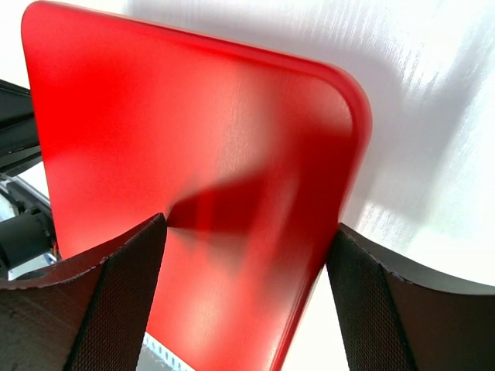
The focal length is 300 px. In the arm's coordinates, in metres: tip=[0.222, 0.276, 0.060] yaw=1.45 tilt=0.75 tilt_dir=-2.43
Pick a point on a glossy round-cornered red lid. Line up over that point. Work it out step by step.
Glossy round-cornered red lid: at (240, 141)
Where the gripper would land: (243, 221)
Offset right in the image ≈ 0.011 m
Offset up in the image ≈ 0.046 m
Image right, in the arm's axes = (cos(yaw), sin(yaw)) = (cos(1.45), sin(1.45)) = (0.121, 0.993)
Image up, in the arm's axes = (-sin(yaw), cos(yaw)) = (-0.993, 0.121)
Move = offset right × image right + offset up × image up = 0.011 × (0.121, 0.993) + 0.046 × (-0.993, 0.121) = (-0.044, 0.016) m
Target = tip + move = (0.222, 0.276) + (-0.044, 0.016) = (0.178, 0.292) m
Length of the move = √((-0.044)² + 0.016²) = 0.047 m
Lined up already (within 0.02 m)? 0.047 ≥ 0.02, so no
